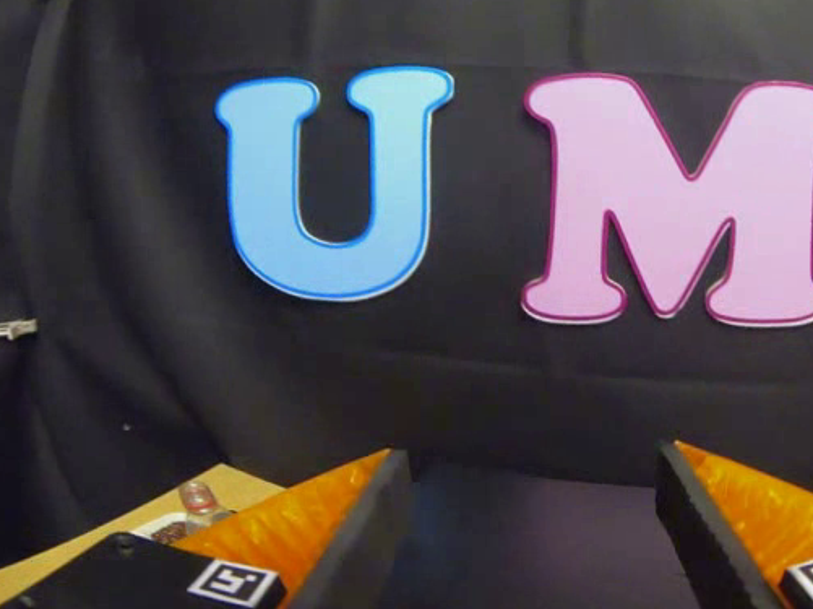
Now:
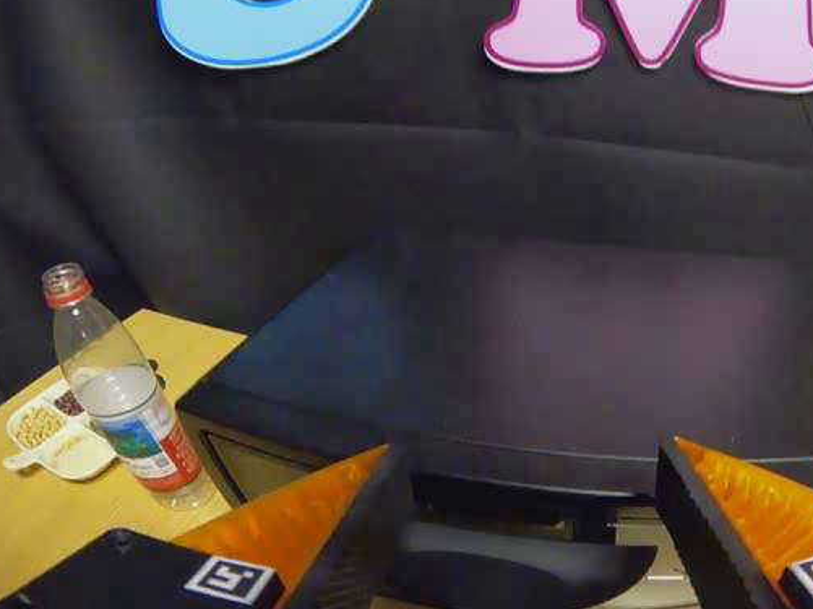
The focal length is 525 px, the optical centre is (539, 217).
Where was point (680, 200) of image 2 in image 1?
[693, 420]
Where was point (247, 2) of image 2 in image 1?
[315, 240]
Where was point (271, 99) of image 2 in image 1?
[342, 325]
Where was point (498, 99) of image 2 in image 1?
[535, 339]
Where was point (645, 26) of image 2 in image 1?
[661, 282]
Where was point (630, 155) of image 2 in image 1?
[649, 388]
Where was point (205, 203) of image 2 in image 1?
[281, 399]
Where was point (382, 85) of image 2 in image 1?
[436, 328]
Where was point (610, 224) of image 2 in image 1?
[633, 441]
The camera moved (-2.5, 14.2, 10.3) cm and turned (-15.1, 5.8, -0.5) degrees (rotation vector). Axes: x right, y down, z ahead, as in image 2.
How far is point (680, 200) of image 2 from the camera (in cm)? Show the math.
Match in image 1: (693, 420)
Lens distortion: too large to triangulate
Estimated depth ≈ 52.8 cm
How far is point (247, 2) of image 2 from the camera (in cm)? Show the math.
Match in image 1: (315, 240)
Lens distortion: too large to triangulate
Estimated depth ≈ 46.2 cm
